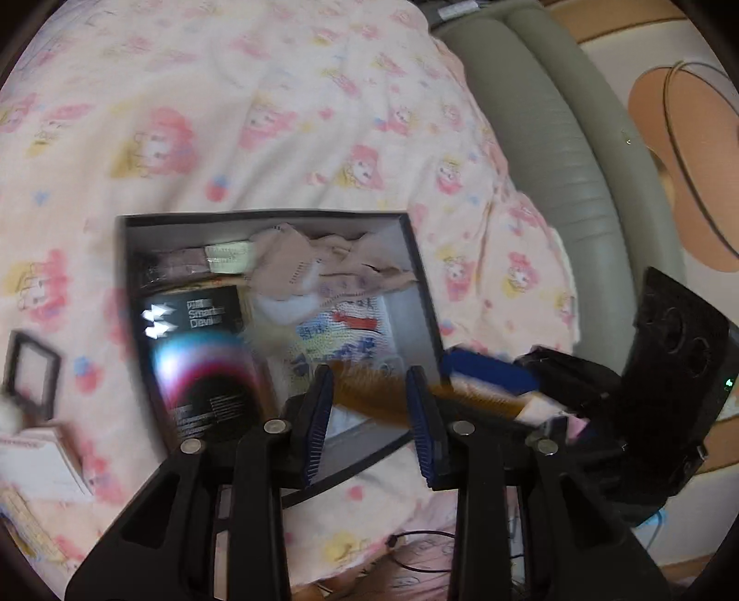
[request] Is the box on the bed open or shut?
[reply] The box is open, with its contents showing.
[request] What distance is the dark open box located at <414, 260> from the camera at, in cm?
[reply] about 33.3 centimetres
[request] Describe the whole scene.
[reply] A dark-edged box holding assorted items sits on a pale bedsheet printed with pink cartoon characters. Black gripper fingers reach in from the bottom, and another black gripper or robot arm comes in from the right. A grey-green padded piece of furniture runs along the upper right.
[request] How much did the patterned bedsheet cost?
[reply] Can't tell from the photo.
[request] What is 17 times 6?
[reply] It's 102.
